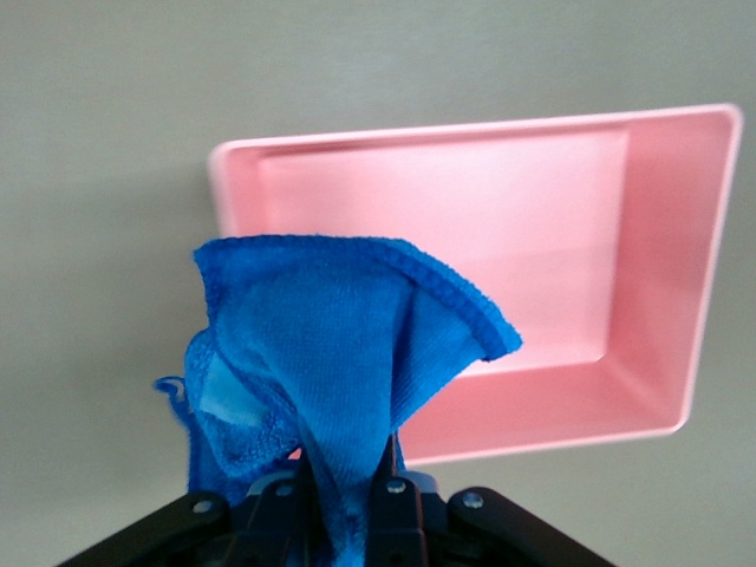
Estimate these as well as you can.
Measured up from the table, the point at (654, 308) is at 5.3 centimetres.
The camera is 37.3 centimetres above the table.
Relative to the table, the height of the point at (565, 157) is 0.0 centimetres.
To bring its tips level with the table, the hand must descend 23.8 centimetres.
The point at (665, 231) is 5.6 centimetres above the table.
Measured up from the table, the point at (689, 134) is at 6.6 centimetres.
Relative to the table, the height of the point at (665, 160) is 4.7 centimetres.
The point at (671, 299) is 7.0 centimetres above the table.
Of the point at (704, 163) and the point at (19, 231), the point at (19, 231) is lower.
